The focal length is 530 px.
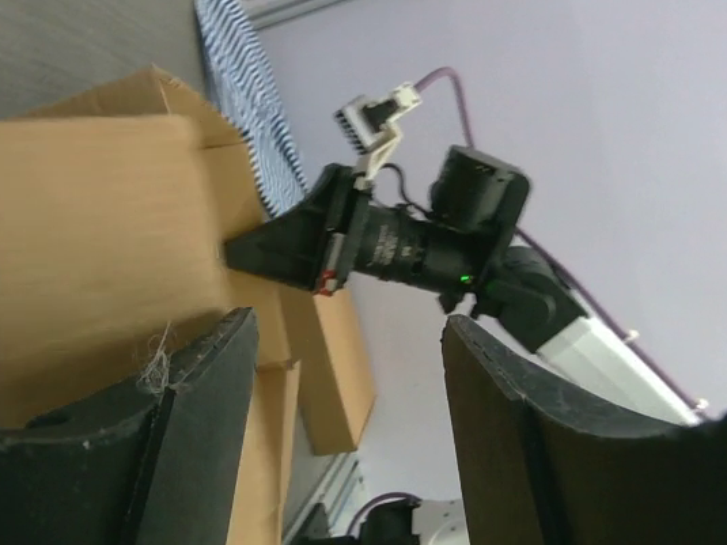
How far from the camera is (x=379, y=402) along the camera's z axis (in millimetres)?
907

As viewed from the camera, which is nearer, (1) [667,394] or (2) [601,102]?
(1) [667,394]

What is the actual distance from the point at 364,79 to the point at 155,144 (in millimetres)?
781

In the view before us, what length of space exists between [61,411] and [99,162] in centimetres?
8.4

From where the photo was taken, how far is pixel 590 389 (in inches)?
17.72

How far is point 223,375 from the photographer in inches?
4.36

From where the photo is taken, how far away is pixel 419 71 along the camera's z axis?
0.855 m

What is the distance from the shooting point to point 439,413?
2.918 ft

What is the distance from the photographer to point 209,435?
101 mm

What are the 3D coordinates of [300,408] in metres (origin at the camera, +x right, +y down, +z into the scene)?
(-0.085, 0.183, 0.722)

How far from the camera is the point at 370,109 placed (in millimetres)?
410

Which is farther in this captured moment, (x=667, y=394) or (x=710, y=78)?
(x=710, y=78)

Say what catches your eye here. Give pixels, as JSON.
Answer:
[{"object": "cardboard", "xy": [65, 239]}]

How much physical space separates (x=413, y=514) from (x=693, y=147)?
25.64 inches

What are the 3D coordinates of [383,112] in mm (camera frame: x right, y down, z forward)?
(16, -124, 409)

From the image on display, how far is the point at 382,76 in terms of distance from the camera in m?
0.868

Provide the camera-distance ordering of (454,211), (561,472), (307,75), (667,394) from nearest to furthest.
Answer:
(561,472), (454,211), (667,394), (307,75)

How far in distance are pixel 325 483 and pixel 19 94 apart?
60.3cm
